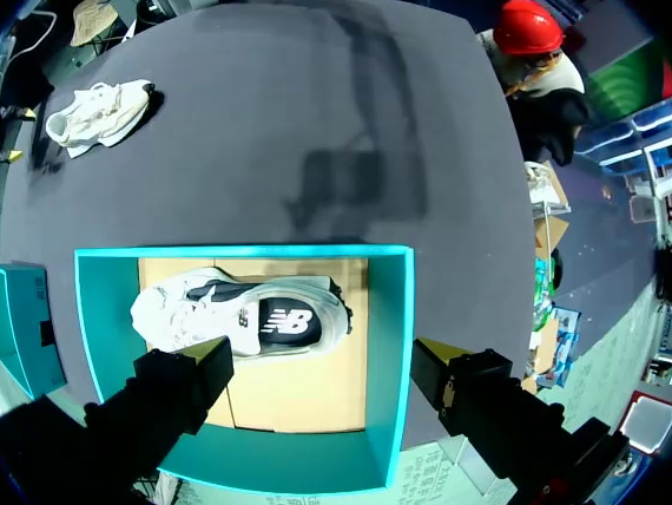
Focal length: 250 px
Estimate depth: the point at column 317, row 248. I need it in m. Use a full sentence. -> Looking through the camera, the point at column 317, row 248 is about 0.196 m away.
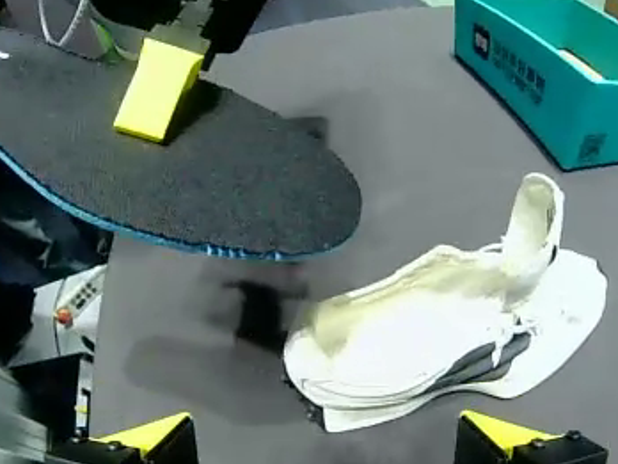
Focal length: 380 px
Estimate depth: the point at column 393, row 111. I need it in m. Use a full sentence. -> Looking through the camera, the point at column 393, row 111 is about 0.542 m away.
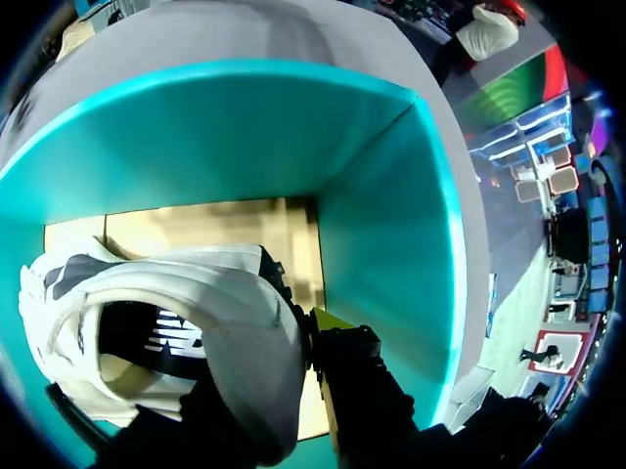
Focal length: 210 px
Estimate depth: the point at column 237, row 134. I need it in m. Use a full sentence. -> Looking through the camera, the point at column 237, row 134 is about 0.078 m away.
